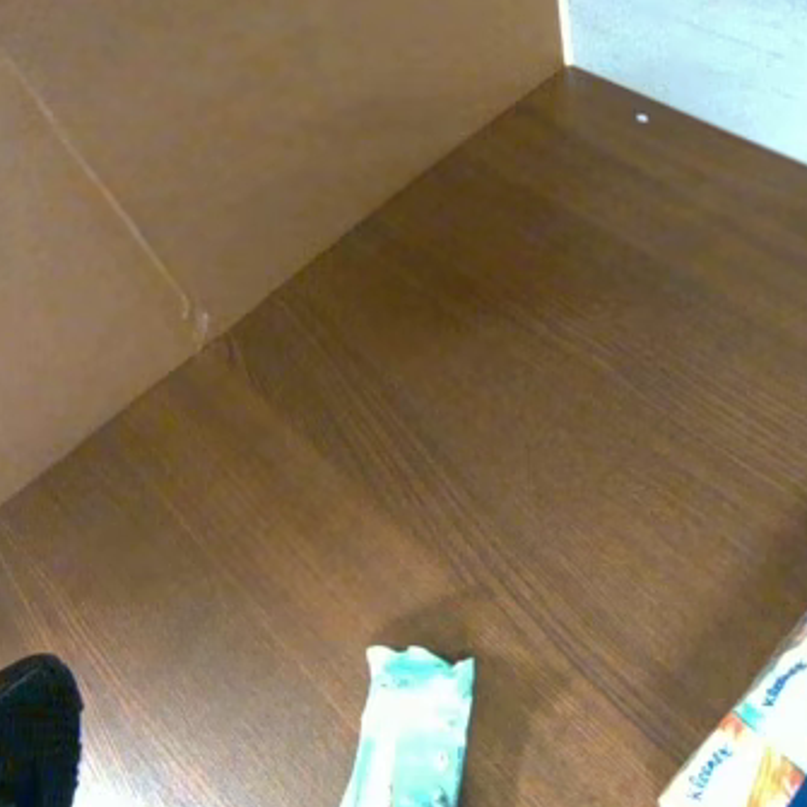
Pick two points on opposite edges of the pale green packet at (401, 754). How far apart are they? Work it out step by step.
Physical size ≈ 5.3 cm
Opposite edges: (360, 746), (462, 767)
Size in pixels = sqrt((462 - 360)^2 + (767 - 746)^2) = 104 px
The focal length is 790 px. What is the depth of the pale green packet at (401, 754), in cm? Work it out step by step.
Depth = focal length * physical size / size in pixels = 790 * 5.3 / 104 = 40.3 cm
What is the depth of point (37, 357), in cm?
52.0
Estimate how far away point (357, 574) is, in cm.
48.9
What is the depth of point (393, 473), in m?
0.524
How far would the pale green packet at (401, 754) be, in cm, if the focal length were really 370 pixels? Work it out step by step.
Depth = focal length * physical size / size in pixels = 370 * 5.3 / 104 = 18.9 cm
